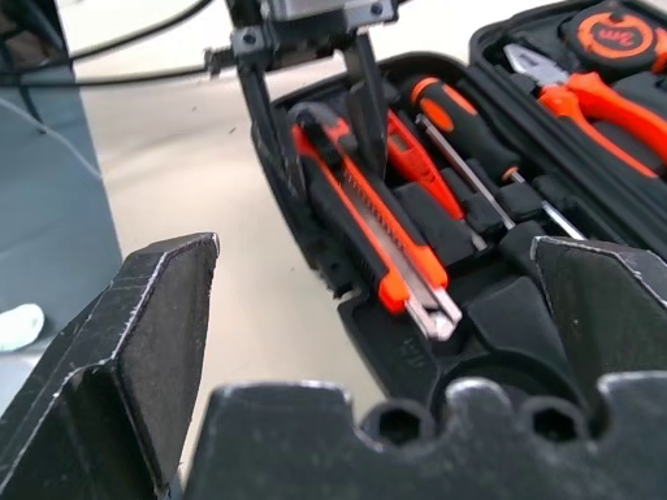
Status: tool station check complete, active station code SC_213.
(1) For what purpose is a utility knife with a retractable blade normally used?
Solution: It is normally used for cutting materials such as cardboard, paper or tape.
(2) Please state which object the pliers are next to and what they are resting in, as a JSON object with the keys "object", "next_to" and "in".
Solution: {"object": "pliers", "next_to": "tape measure", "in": "black case"}
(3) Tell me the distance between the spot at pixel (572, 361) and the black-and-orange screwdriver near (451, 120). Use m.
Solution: 0.222 m.
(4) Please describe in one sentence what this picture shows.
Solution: The picture shows an open black case of orange and black hand tools on a pale surface, with black gripper parts in the foreground and another black gripper positioned over a utility knife.
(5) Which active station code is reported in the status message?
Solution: The reported active station code is SC_213.
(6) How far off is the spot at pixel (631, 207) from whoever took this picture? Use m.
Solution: 0.244 m.
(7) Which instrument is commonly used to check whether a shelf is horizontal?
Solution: A spirit level
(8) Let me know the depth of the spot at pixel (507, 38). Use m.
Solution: 0.335 m.
